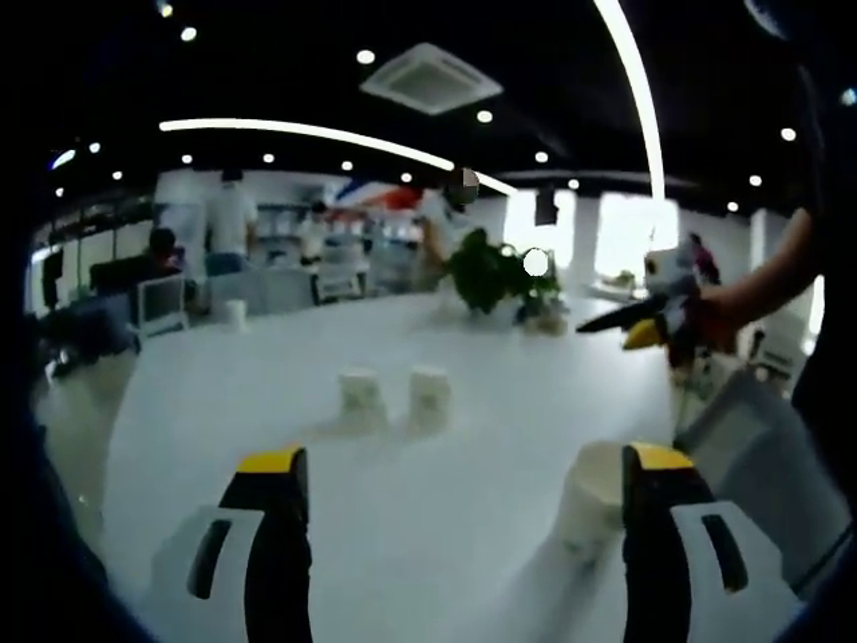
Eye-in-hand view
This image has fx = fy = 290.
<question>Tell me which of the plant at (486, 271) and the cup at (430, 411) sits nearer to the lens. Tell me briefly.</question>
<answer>The cup is closer to the camera.</answer>
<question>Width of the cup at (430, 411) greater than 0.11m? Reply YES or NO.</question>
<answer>NO.</answer>
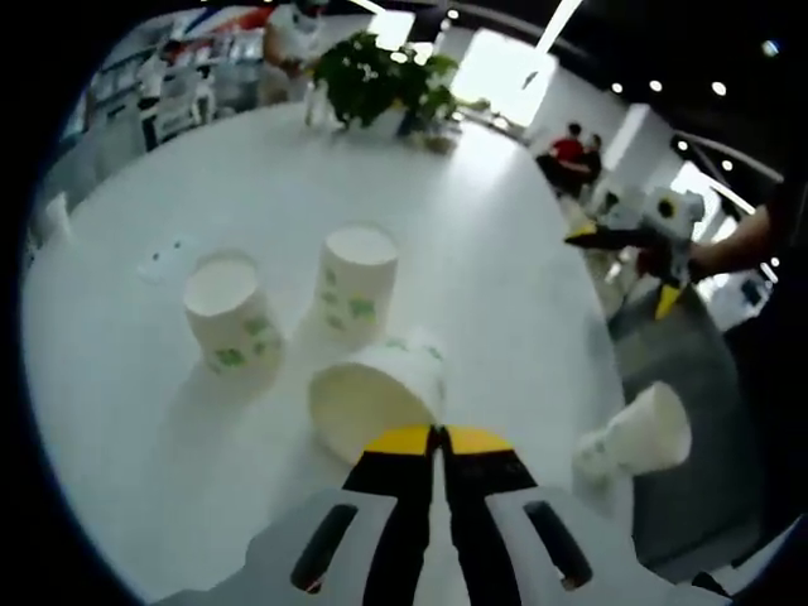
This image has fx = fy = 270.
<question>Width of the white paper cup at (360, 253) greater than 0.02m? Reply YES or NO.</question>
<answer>YES.</answer>
